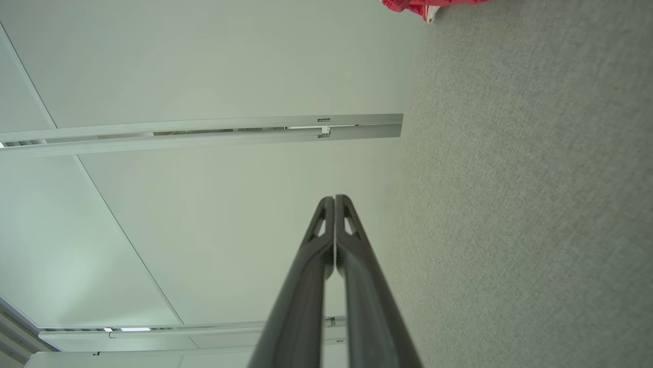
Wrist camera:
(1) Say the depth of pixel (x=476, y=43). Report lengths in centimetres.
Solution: I'd estimate 19 cm.
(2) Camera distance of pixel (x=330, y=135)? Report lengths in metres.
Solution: Somewhere near 0.76 m.
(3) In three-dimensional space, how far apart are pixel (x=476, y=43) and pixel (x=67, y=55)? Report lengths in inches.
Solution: Around 36 in.
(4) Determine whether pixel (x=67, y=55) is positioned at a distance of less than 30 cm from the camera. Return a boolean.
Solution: False
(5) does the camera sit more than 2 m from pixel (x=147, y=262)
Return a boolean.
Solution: False
